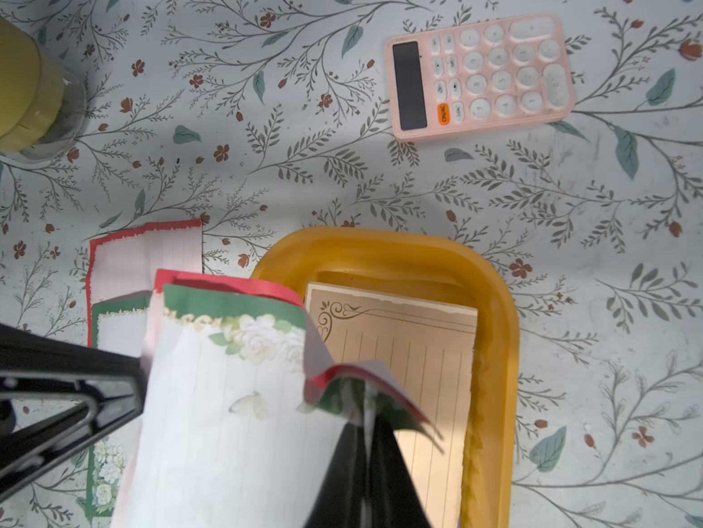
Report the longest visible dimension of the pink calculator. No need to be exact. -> 142 mm
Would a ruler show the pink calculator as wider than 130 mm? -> nope
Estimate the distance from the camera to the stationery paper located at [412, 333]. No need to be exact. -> 225 mm
